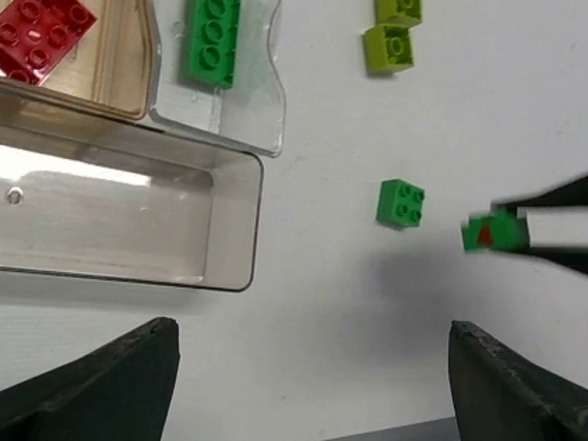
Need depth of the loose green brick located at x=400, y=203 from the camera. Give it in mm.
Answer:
432
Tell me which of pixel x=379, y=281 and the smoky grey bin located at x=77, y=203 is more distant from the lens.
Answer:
pixel x=379, y=281
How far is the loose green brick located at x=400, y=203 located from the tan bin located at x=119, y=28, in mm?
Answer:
230
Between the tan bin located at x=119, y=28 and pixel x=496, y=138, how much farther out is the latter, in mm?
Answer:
206
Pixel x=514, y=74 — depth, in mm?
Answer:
563
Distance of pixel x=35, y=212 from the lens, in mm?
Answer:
303
